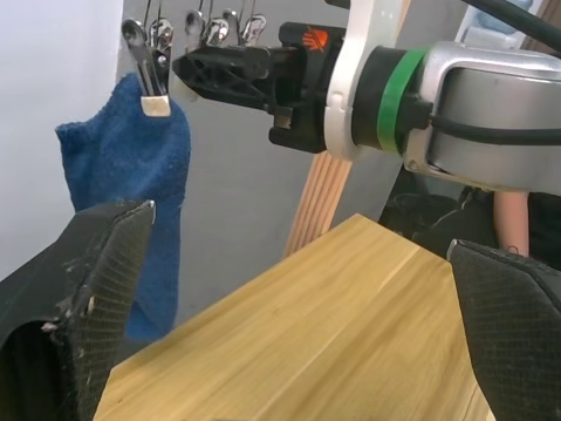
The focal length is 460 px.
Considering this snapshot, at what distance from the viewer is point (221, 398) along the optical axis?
362 mm

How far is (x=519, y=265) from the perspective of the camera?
3.34 inches

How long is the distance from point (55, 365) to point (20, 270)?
0.016 meters

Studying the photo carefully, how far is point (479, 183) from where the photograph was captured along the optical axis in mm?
215

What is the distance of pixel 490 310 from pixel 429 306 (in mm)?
426

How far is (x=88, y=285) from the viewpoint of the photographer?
0.065 metres

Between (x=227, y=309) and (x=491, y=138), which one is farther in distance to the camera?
(x=227, y=309)

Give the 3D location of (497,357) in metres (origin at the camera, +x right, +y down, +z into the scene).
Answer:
(0.041, 0.028, 0.087)

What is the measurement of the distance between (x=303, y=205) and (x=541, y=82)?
0.431m

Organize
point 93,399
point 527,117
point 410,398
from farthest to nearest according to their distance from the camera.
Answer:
point 410,398 → point 527,117 → point 93,399

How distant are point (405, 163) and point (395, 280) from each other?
0.328 m

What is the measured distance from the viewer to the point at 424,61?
20.8cm

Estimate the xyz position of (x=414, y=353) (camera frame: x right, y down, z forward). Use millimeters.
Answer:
(124, 134, 433)

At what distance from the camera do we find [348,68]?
8.48 inches

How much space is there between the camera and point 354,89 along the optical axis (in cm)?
21.8

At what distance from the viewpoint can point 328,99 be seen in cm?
22.0

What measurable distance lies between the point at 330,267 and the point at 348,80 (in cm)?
34.2

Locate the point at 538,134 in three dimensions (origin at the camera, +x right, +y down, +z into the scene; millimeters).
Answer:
(104, -31, 187)

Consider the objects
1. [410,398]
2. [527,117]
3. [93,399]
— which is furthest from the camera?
[410,398]

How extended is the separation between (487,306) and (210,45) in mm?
206

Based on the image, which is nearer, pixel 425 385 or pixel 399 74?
pixel 399 74

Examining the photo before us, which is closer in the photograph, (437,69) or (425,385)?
(437,69)

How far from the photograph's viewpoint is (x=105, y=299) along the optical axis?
72 mm
